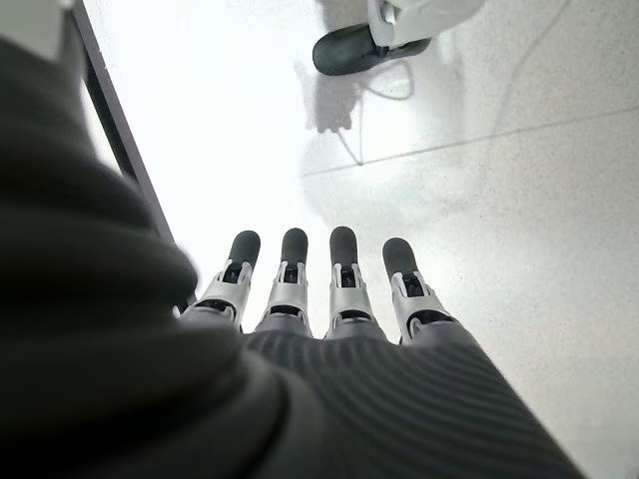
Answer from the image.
Input: Is a light grey floor in the frame?
Output: yep
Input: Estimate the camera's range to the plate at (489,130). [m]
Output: no plate visible
